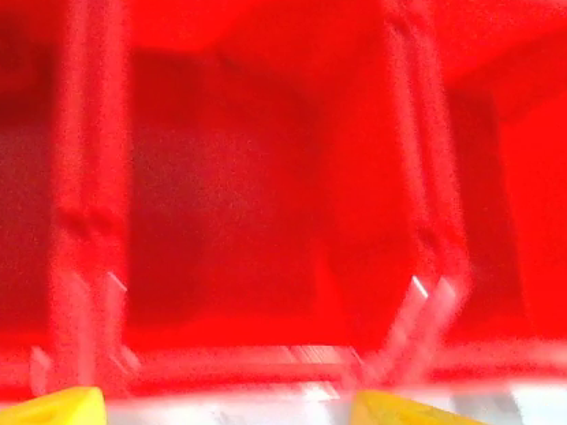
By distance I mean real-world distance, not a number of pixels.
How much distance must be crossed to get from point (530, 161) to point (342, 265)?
0.439 ft

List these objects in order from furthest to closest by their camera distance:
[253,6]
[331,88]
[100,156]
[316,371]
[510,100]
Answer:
[510,100], [331,88], [253,6], [316,371], [100,156]

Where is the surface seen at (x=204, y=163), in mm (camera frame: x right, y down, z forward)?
(-39, -24, 261)

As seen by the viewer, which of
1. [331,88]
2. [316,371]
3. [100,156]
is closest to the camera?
[100,156]

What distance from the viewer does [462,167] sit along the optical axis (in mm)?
315

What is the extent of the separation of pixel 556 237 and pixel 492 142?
2.67 inches

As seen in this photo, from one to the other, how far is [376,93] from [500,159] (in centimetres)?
13.2

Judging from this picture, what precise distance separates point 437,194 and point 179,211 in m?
0.114

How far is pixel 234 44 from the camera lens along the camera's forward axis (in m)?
0.268

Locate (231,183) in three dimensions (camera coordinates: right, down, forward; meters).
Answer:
(-0.026, -0.014, 0.263)

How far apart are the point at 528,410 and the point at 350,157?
165mm

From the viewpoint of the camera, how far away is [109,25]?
181 mm

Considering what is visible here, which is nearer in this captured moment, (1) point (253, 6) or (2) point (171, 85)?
(1) point (253, 6)

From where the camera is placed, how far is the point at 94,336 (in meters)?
0.164

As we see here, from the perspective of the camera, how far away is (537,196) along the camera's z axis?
0.993 ft

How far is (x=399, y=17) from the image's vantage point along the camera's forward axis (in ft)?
0.743

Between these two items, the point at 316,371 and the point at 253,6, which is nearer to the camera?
the point at 316,371

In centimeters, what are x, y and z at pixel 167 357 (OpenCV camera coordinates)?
(-4.2, 5.2, 18.7)

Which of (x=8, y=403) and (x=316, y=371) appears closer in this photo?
(x=8, y=403)

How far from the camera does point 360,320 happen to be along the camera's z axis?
0.742 feet

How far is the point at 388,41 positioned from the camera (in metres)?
0.222

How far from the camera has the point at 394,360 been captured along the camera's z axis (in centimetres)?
21.5

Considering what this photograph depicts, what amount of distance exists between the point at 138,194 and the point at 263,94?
3.40 inches
